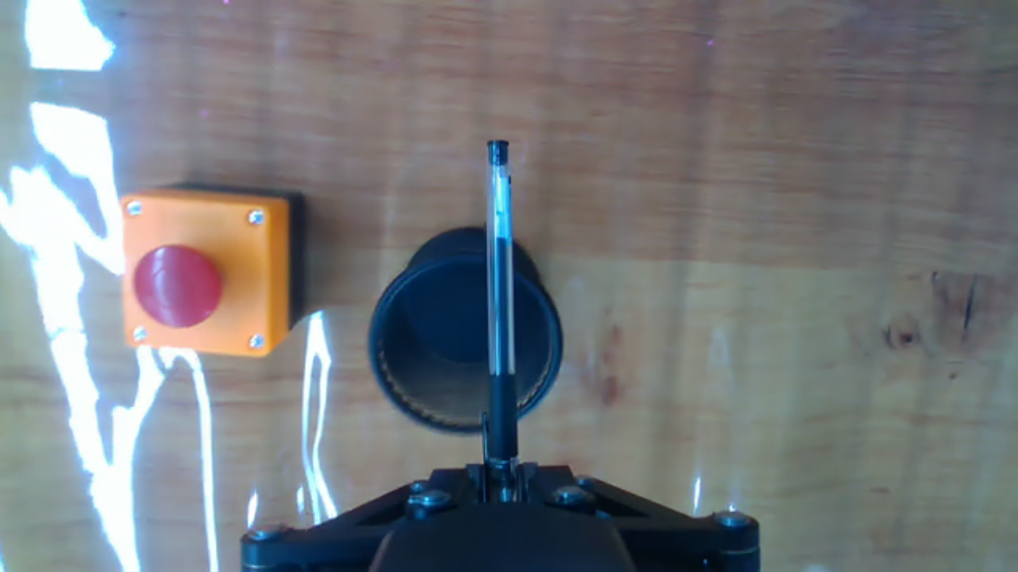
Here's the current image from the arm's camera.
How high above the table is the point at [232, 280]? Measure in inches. 2.5 inches
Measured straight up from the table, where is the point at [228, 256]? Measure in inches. 2.5 inches
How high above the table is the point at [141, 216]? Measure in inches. 2.5 inches
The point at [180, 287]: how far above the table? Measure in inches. 3.3 inches
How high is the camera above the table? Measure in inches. 15.6 inches
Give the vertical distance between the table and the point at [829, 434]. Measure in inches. 0.0 inches
